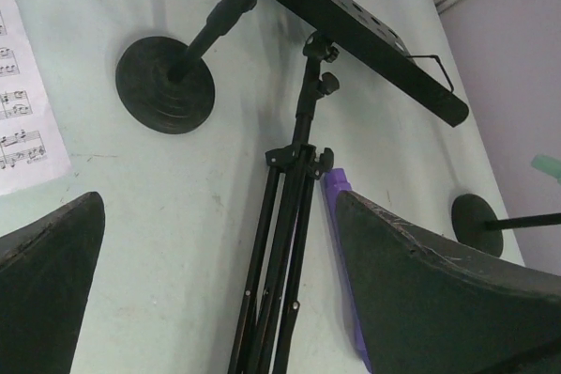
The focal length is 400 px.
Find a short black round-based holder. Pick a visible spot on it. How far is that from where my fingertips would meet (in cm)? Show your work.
Where the fingertips would meet: pixel (217, 199), depth ~ 14.9 cm
Short black round-based holder: pixel (168, 102), depth ~ 41.6 cm
Forward = object depth - fingertip depth = 41.6 - 14.9 = 26.7 cm
Right of the fingertips ~ -5.4 cm
Down from the fingertips ~ -6.7 cm
Distance = sqrt(forward**2 + right**2 + down**2) = sqrt(26.7**2 + (-5.4)**2 + (-6.7)**2) = 28.1 cm
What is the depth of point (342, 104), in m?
0.590
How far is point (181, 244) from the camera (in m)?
0.392
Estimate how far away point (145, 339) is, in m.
0.347
